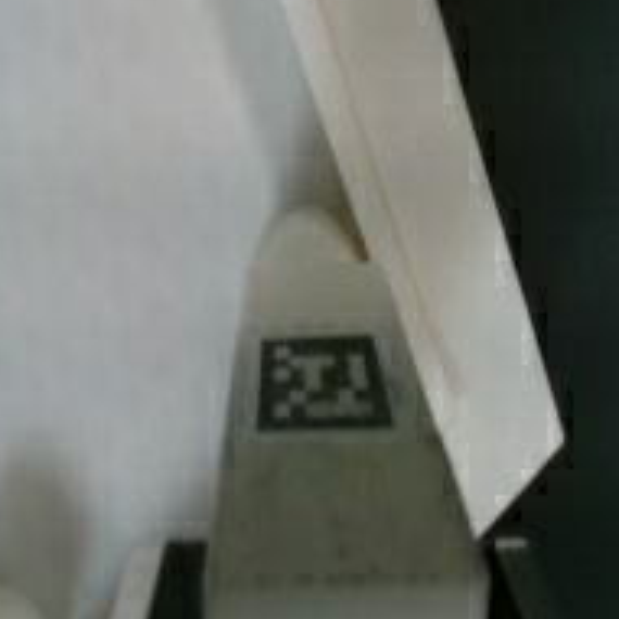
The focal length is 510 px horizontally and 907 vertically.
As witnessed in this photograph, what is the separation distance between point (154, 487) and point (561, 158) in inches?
5.06

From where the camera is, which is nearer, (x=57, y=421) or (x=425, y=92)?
(x=425, y=92)

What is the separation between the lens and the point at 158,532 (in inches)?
6.12

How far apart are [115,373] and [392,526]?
0.346ft

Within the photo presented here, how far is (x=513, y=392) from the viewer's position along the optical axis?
0.127 metres

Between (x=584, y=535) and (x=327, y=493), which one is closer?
(x=327, y=493)

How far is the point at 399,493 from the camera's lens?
6.7cm

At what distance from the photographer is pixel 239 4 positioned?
131 mm

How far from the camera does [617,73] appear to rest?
14.4cm

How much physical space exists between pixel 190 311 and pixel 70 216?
0.115ft

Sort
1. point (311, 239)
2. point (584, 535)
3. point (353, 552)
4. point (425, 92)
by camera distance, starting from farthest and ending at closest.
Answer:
point (584, 535), point (311, 239), point (425, 92), point (353, 552)

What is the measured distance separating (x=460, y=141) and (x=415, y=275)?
0.063 ft

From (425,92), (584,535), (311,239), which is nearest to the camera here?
(425,92)

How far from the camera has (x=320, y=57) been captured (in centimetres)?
11.0

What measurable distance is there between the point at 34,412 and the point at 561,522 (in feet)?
0.533

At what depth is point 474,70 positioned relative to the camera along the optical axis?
140mm

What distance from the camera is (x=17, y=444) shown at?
0.483 feet

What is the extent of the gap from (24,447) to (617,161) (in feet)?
0.576

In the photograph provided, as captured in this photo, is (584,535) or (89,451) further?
(584,535)

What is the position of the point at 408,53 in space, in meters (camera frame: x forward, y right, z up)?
(0.111, 0.021, 0.031)

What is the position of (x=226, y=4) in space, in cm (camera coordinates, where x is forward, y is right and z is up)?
(13.1, -2.1, 4.4)

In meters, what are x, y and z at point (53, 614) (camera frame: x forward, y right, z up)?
(0.157, -0.079, -0.053)

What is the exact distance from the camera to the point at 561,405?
160 millimetres
